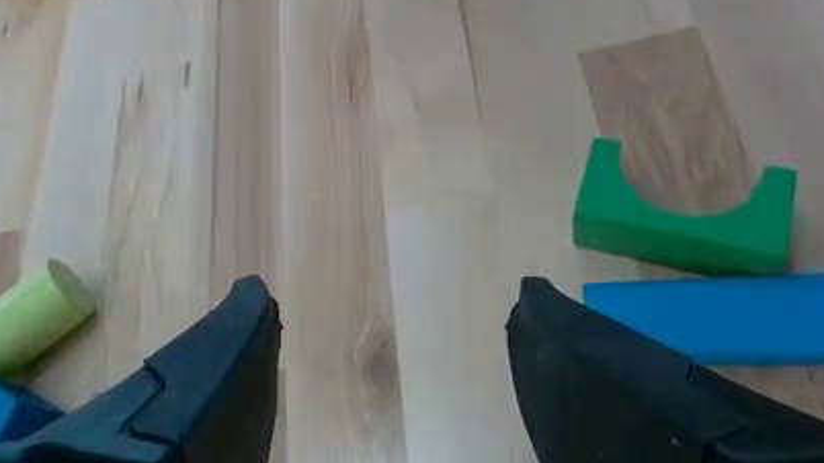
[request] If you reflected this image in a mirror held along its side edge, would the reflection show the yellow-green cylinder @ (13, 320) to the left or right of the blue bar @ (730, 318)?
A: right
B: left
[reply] A
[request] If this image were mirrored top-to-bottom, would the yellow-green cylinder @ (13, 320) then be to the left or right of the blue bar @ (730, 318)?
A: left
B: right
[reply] A
